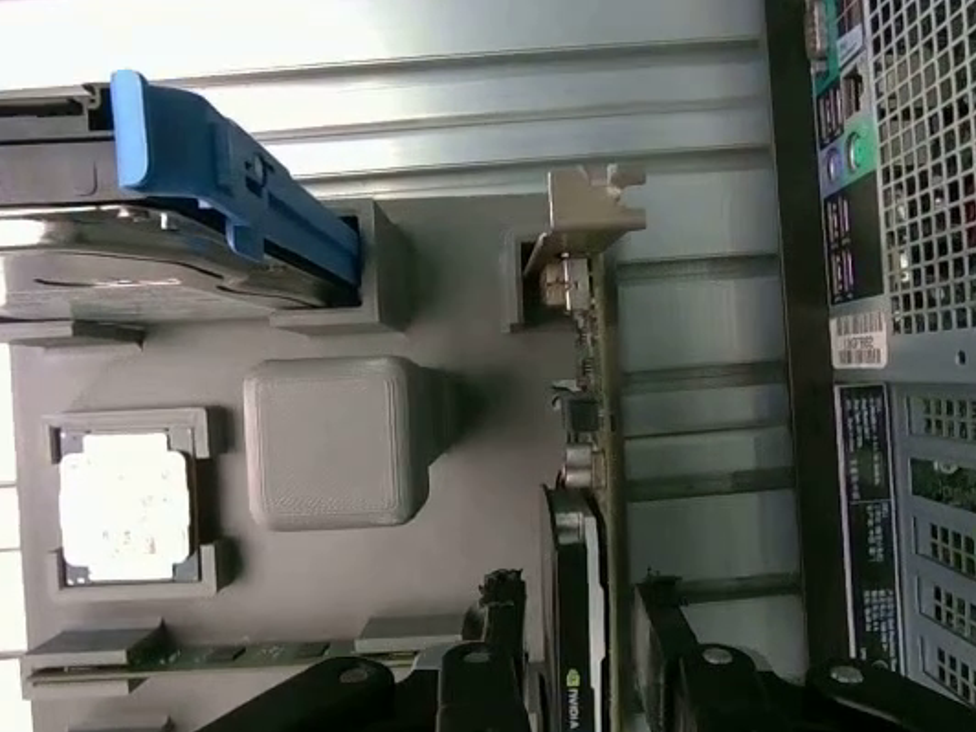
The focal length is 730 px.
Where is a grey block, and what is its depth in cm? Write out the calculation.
Position in the image: (386, 633)
Endpoints: (359, 636), (460, 631)
Span in pixels = √((460 - 359)² + (636 - 631)²) = 101 px
Physical span ≈ 3.4 cm
Distance from the camera = focal length × physical span / span in pixels = 730 × 3.4 / 101 = 24.6 cm
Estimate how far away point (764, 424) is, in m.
0.265
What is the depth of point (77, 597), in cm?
24.4
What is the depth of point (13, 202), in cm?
10.9
